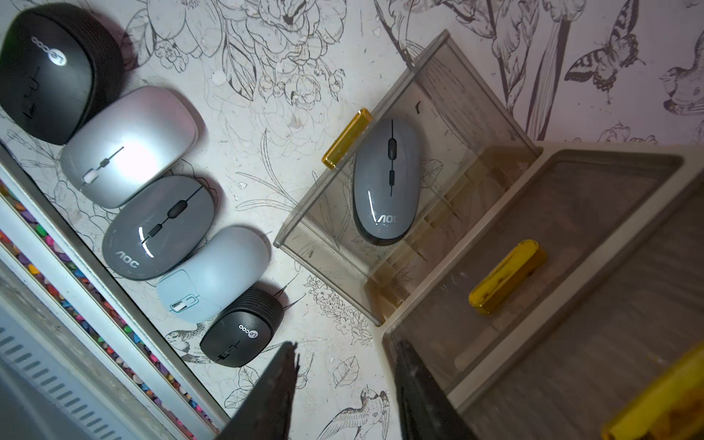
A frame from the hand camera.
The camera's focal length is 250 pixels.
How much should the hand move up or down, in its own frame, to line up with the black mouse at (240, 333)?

Move the gripper 12.4 cm down.

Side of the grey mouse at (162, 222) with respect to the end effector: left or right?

Should be left.

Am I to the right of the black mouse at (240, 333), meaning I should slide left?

Yes.

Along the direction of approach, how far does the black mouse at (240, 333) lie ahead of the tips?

11.2 cm along the approach axis.

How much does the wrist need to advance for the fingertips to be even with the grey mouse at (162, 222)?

About 12.2 cm.

